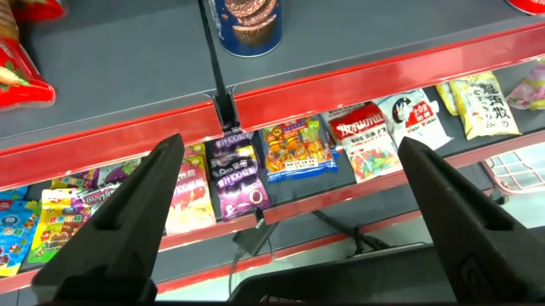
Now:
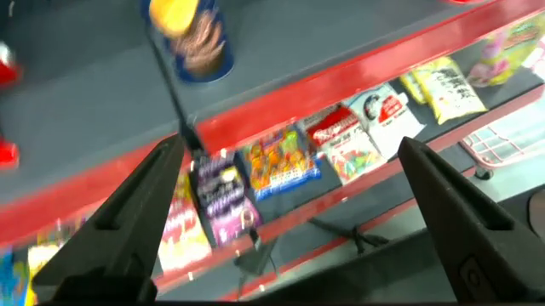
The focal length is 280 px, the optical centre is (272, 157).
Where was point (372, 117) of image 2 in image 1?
[399, 120]
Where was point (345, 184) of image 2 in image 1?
[359, 182]
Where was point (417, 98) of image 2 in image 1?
[450, 108]
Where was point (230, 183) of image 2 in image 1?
[245, 161]
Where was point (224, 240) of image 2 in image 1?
[229, 215]
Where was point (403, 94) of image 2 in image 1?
[435, 103]
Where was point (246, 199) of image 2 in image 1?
[258, 179]
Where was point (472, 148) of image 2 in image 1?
[492, 170]
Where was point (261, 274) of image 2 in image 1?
[257, 254]
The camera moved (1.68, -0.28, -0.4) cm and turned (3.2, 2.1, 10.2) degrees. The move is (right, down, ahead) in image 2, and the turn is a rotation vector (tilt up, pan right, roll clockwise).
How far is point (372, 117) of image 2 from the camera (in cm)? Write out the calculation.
Match in image 1: (399, 120)
Lens distortion: small
Without the rotation = (399, 120) rotated by (-3.2, -2.1, -10.2) degrees = (379, 116)
Disparity in x = 379 − 372 = 7 px, too small to triangulate
Estimated depth ≈ 69.1 cm
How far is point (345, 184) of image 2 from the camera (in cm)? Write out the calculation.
Match in image 1: (359, 182)
Lens distortion: small
Without the rotation = (359, 182) rotated by (-3.2, -2.1, -10.2) degrees = (353, 183)
Disparity in x = 353 − 345 = 8 px, too small to triangulate
Estimated depth ≈ 66.3 cm
